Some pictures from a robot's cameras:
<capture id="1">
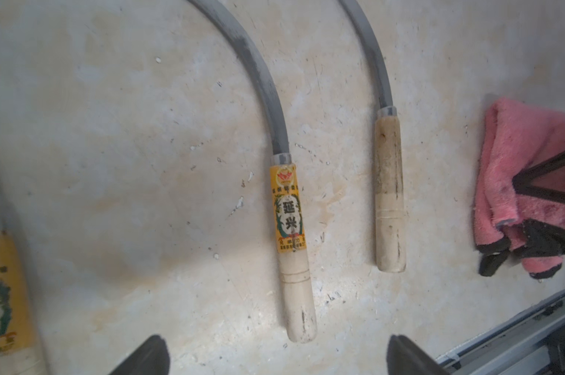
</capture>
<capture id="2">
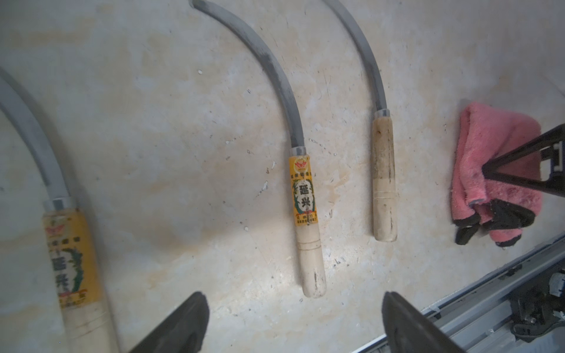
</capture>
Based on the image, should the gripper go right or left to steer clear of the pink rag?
left

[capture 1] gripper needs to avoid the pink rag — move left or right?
left

